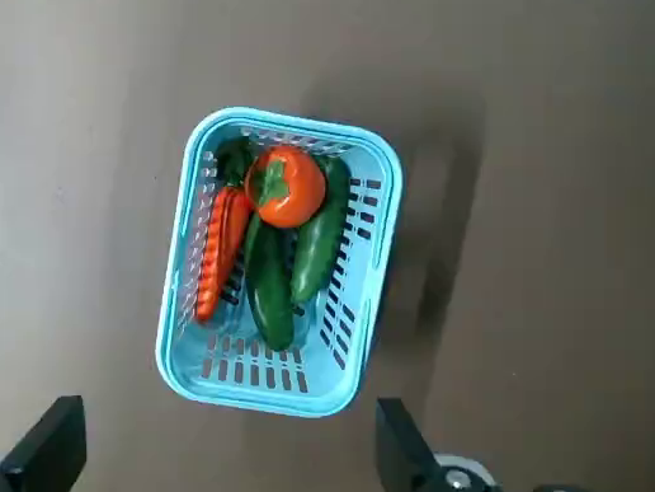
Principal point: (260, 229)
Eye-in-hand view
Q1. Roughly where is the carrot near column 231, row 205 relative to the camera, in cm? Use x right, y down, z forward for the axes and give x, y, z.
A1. [-3.2, -2.7, 55.3]

